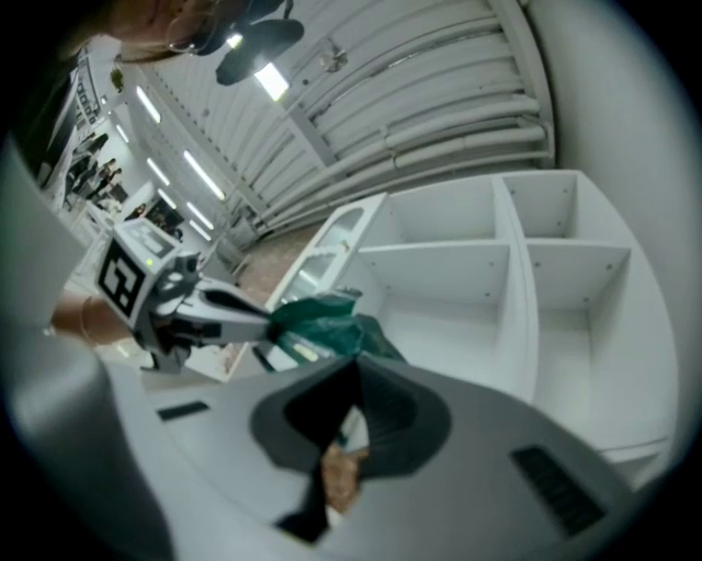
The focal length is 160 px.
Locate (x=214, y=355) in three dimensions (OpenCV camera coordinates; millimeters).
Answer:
(-1056, 590, 952)

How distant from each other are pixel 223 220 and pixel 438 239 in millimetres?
5649

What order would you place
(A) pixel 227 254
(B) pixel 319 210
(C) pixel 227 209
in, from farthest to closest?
(C) pixel 227 209 → (A) pixel 227 254 → (B) pixel 319 210

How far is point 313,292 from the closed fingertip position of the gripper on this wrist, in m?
0.368

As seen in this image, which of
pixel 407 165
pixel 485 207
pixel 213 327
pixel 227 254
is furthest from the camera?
pixel 227 254

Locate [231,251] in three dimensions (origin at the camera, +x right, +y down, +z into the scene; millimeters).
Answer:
(-2292, -479, 2653)

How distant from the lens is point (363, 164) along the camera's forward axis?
1.427m

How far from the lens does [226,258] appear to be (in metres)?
2.927

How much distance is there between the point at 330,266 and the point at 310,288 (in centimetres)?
8.7

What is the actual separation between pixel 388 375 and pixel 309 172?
2.305 m

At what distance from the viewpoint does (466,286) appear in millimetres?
393

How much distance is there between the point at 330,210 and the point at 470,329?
5.692 ft

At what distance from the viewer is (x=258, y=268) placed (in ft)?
6.800

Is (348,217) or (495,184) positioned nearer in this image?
(495,184)

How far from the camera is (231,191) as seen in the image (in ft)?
9.156

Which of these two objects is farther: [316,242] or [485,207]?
[316,242]

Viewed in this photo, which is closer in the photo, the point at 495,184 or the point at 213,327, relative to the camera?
the point at 213,327

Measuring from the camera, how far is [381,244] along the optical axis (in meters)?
0.597

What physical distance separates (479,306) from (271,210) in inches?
99.63

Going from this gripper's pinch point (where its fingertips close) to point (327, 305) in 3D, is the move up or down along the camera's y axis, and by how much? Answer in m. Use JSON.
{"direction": "up", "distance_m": 0.025}

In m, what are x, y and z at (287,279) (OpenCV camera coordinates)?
(-0.249, 0.011, 0.589)

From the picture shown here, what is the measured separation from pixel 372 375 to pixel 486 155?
129.8 cm

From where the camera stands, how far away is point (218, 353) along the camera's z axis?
3.352 ft

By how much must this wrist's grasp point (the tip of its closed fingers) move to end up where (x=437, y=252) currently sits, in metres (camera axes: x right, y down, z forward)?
(0.193, -0.109, 0.245)

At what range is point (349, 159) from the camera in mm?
1140

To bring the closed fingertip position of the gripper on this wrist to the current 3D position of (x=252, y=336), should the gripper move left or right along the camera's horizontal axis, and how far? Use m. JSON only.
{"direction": "left", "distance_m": 0.105}

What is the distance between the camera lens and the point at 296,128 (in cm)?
121.0
